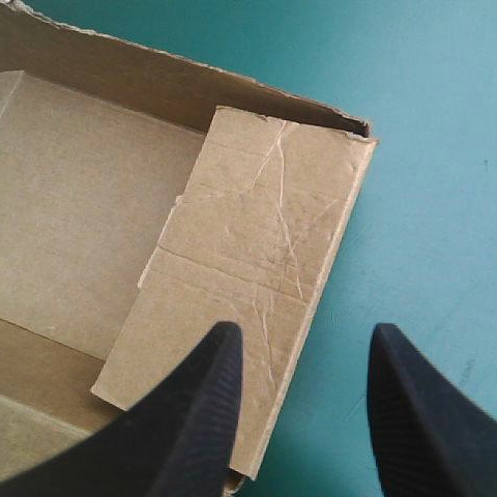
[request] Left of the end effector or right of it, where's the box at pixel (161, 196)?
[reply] Left.
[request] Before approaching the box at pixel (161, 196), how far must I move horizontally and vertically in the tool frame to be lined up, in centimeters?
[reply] 10.4 centimetres left, 4.1 centimetres down.
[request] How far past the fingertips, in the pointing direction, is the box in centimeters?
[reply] 25.7 centimetres.
